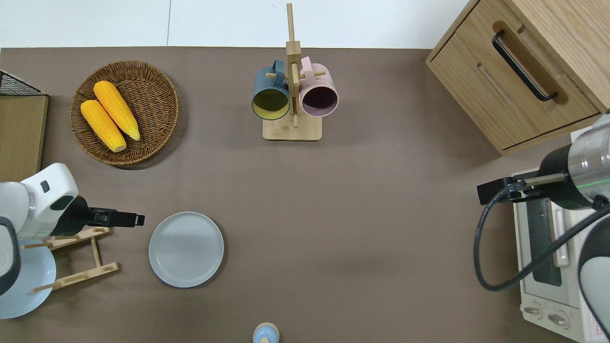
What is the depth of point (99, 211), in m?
0.601
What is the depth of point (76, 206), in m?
0.562
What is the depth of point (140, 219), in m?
0.665
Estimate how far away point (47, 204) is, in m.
0.497
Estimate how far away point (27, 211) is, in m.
0.482
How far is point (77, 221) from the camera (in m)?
0.562
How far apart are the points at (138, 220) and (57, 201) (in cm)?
17.3
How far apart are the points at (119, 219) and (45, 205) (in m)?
0.124
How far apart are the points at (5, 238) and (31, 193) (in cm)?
8.8
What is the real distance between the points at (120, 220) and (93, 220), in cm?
4.2
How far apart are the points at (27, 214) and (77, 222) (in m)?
0.086
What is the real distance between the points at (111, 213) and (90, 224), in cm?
5.6
